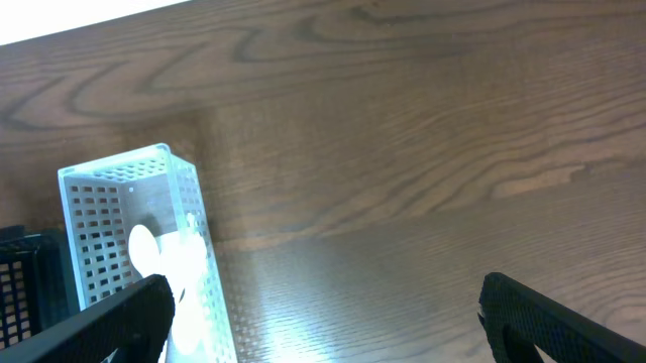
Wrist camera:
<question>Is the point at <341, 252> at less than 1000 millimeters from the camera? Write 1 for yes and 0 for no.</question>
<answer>1</answer>
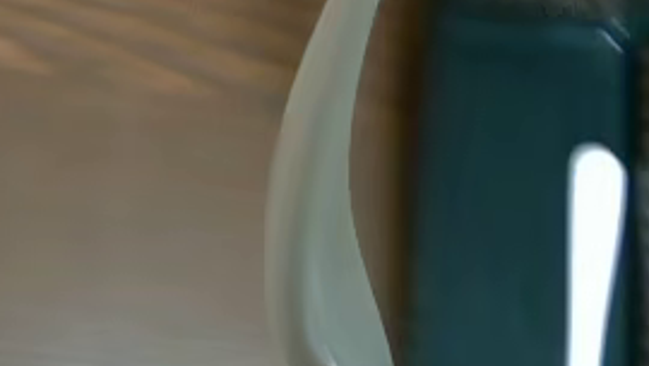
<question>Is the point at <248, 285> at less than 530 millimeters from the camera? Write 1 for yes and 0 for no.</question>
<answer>1</answer>
